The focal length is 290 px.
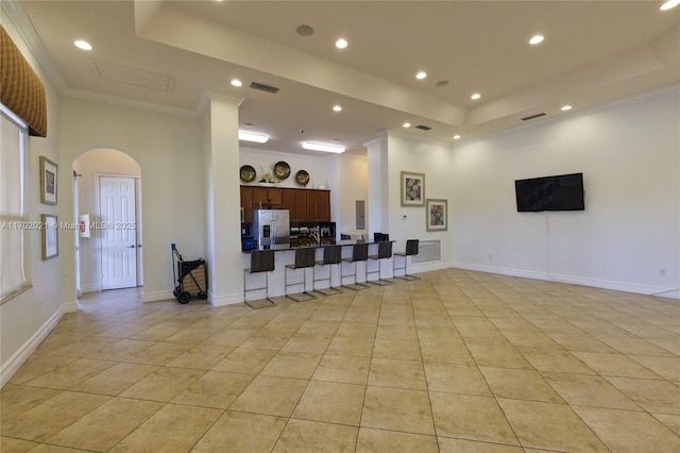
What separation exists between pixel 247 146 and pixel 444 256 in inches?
238

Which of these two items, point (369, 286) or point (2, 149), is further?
point (369, 286)

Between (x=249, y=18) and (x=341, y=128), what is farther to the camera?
(x=341, y=128)

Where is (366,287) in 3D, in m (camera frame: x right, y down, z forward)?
(0.52, 1.23, 5.82)

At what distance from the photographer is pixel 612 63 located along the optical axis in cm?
447

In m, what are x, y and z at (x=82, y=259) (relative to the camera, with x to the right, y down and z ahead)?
(-4.97, 0.64, 5.59)

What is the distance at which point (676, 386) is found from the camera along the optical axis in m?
2.29

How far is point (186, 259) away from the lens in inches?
206

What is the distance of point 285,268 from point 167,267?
2047mm

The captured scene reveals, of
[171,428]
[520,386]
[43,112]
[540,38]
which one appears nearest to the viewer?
[171,428]

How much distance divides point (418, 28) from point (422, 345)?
12.5ft

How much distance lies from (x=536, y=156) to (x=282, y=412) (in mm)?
6834

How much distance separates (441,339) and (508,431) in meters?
1.43

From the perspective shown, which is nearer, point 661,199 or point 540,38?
point 540,38

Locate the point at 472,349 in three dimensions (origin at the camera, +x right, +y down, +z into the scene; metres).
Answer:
(1.38, 1.28, 3.03)

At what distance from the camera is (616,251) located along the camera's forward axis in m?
5.19

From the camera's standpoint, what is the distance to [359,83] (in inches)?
189

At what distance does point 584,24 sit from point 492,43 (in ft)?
3.42

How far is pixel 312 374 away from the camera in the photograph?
255 cm

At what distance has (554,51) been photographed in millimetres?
4215

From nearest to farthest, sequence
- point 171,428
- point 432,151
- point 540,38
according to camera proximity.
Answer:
point 171,428
point 540,38
point 432,151

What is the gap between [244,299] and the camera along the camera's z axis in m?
4.83

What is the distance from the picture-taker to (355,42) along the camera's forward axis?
3918mm
